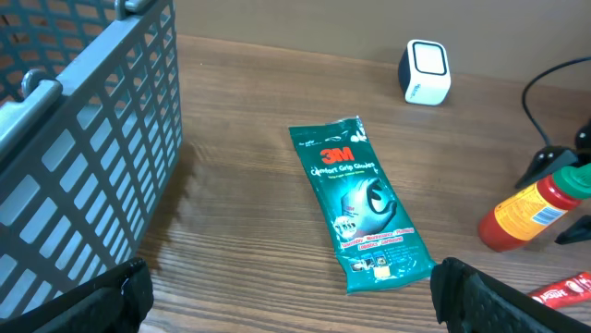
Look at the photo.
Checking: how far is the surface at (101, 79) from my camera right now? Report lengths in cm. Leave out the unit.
20.3
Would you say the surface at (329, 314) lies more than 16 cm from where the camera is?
yes
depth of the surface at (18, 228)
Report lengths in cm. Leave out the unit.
16.2
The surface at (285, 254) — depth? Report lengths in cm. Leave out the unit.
39.9
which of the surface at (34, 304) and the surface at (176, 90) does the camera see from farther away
surface at (176, 90)
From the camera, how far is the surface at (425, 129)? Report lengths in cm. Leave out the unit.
59.7
